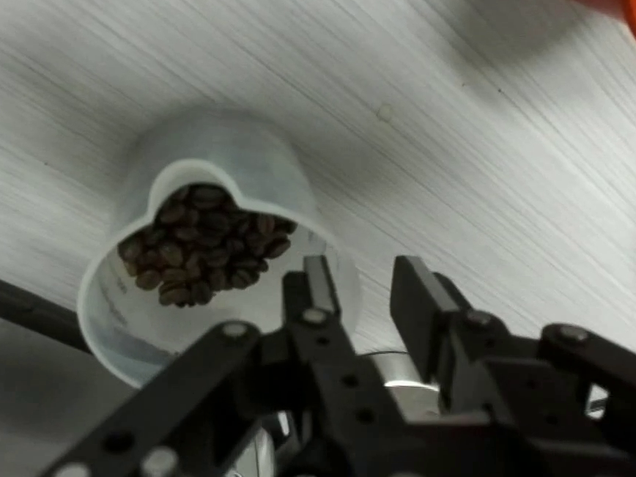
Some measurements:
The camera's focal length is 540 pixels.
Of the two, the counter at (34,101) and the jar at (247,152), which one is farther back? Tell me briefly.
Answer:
I'd go with the counter.
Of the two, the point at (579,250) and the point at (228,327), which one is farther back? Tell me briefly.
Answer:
I'd go with the point at (579,250).
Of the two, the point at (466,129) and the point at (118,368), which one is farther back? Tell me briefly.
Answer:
I'd go with the point at (466,129).
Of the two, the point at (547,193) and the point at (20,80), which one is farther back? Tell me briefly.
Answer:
I'd go with the point at (547,193).
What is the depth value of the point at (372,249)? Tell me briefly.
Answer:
Approximately 26.1 cm.
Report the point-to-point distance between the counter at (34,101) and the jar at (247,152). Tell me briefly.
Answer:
About 9.1 cm, straight-line.
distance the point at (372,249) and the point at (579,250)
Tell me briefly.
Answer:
Best guess: 10.7 cm.
